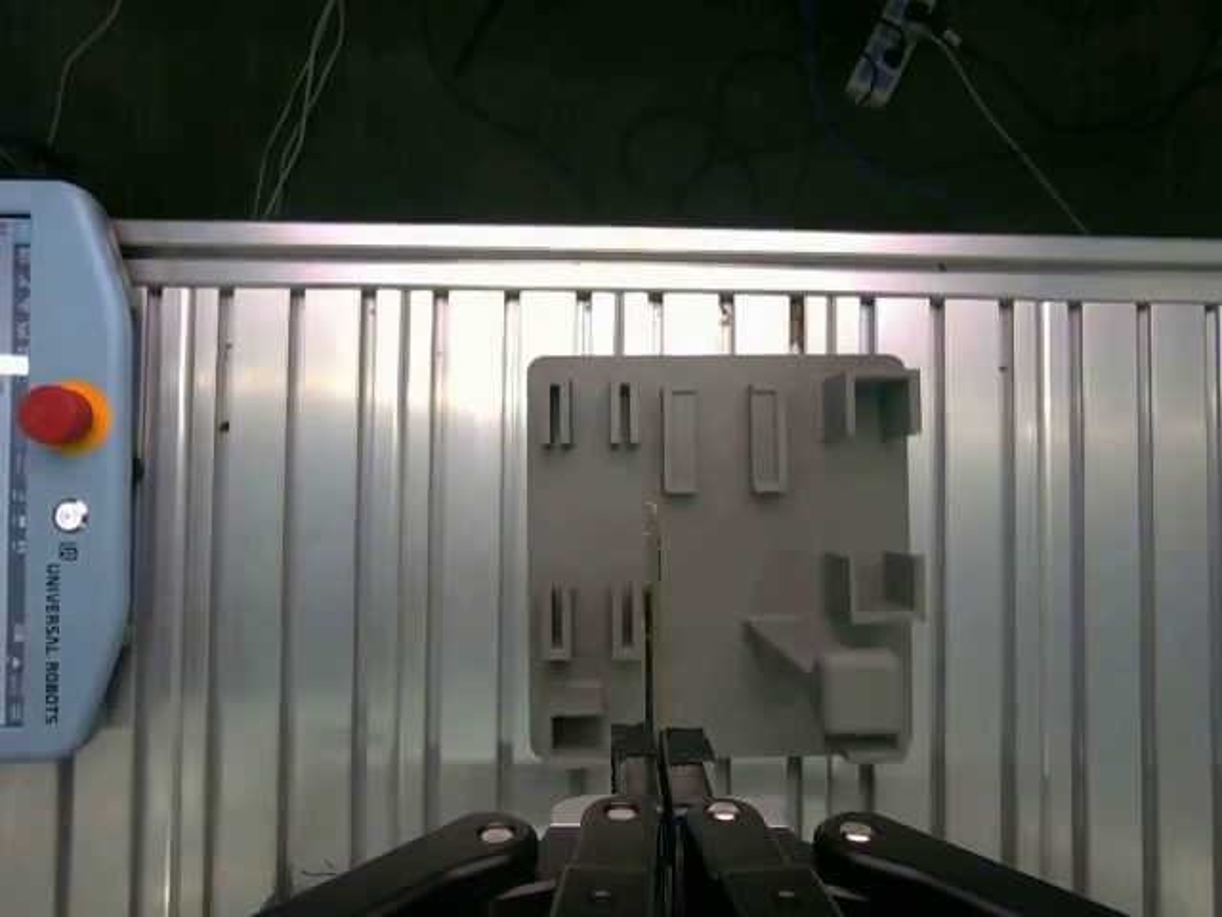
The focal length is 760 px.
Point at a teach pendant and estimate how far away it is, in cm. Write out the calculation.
Pixel: (58, 480)
Endpoints: (67, 184), (67, 755)
Size in the image = 755 − 184 = 571 px
Real size ≈ 29.1 cm
Distance from the camera = focal length × real size / size in the image = 760 × 29.1 / 571 = 38.7 cm
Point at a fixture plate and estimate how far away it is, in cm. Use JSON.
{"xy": [716, 554], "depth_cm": 40.9}
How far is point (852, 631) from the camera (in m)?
0.410
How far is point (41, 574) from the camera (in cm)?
37.7
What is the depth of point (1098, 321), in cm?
42.6
